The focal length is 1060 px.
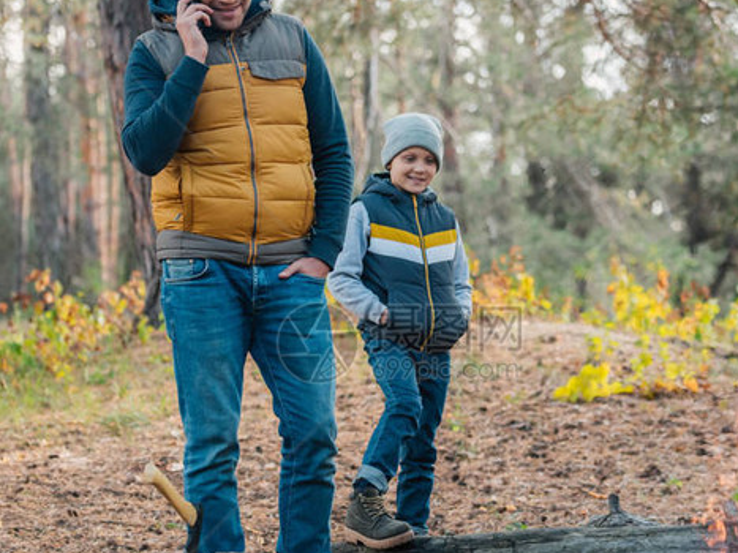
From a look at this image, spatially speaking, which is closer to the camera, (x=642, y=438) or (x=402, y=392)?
(x=402, y=392)

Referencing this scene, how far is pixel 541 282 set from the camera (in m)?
19.1

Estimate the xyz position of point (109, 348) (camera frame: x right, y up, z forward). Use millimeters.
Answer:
(-2362, -660, 9711)

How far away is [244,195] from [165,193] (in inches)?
10.7

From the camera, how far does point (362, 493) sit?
430 cm

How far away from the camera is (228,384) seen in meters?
3.59

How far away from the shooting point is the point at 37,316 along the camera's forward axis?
9.80 metres

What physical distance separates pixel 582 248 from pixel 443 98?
156 inches

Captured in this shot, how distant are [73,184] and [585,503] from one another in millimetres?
27729

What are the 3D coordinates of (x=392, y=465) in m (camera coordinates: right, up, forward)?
(0.10, -0.79, 4.37)

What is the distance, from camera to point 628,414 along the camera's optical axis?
7519 mm

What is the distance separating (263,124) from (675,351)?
632 cm

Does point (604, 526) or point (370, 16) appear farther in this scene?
point (370, 16)

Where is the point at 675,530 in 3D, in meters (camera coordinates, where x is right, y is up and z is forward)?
(1.21, -1.00, 4.08)

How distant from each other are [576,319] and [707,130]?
146 inches

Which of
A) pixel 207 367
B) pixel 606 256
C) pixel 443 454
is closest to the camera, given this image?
pixel 207 367

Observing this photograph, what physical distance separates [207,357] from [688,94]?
8.18 metres

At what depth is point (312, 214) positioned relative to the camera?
12.2ft

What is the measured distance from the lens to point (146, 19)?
916 centimetres

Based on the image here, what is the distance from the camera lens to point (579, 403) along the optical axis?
25.7 ft

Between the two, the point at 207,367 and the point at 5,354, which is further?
the point at 5,354

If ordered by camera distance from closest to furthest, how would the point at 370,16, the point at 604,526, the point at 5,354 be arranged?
the point at 604,526 < the point at 5,354 < the point at 370,16

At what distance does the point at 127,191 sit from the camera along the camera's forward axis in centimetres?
972
